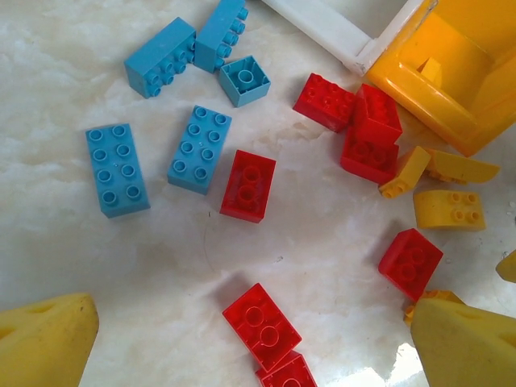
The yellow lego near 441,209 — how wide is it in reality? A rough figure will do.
3 cm
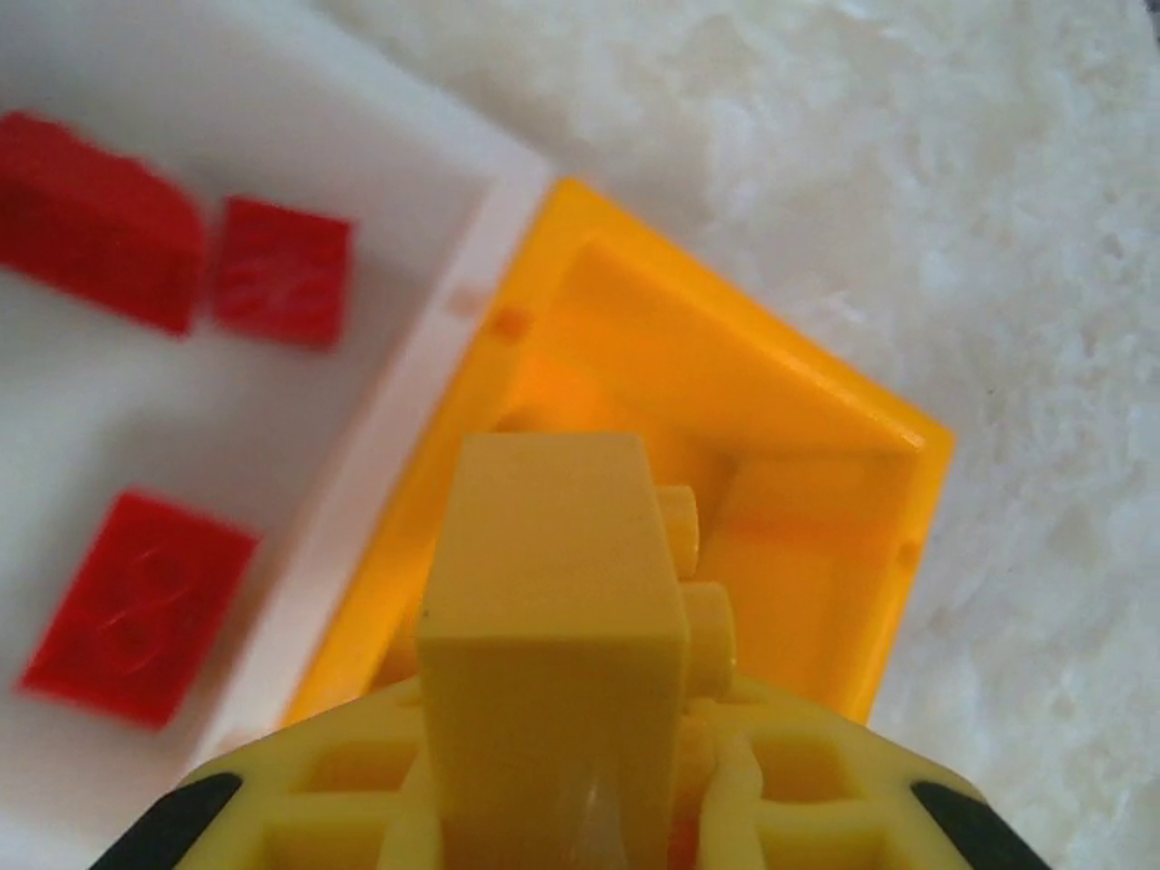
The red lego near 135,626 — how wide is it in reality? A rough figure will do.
3 cm
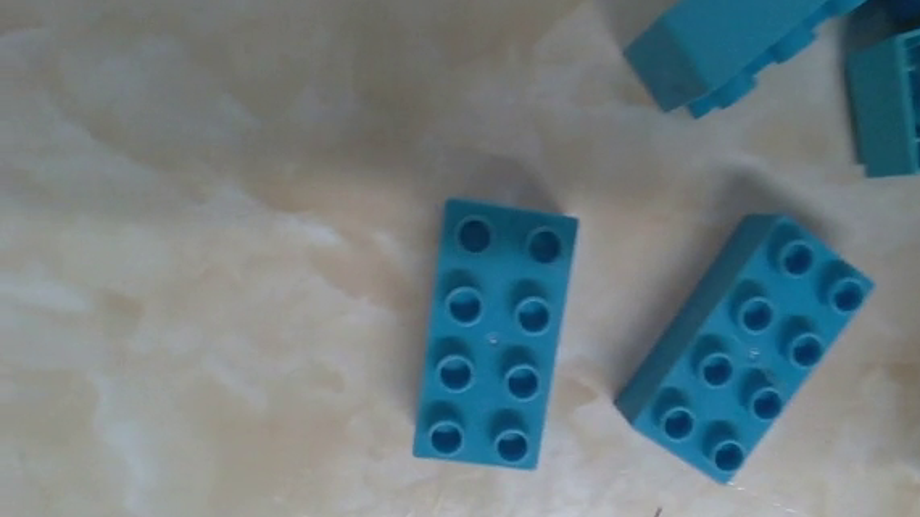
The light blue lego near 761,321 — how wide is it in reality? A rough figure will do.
3 cm
